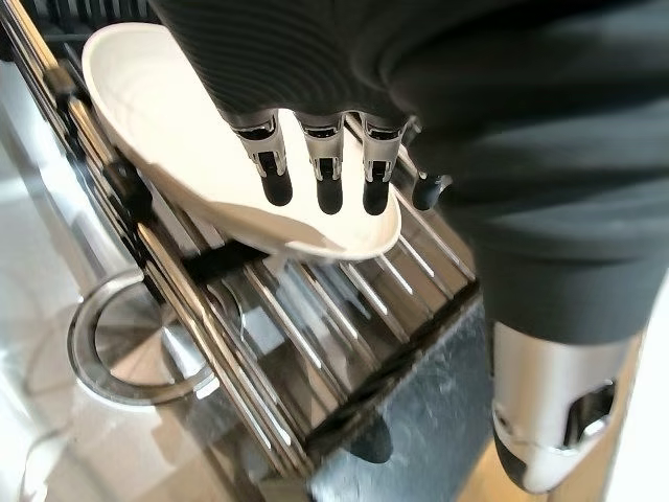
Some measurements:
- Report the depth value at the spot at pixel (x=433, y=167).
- 6.2 centimetres.
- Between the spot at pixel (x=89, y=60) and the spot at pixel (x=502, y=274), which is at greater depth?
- The spot at pixel (x=89, y=60).
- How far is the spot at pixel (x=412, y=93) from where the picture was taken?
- 5.6 centimetres.
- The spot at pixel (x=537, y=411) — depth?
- 6.9 centimetres.
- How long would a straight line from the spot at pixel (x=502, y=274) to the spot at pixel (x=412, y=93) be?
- 3.7 centimetres.
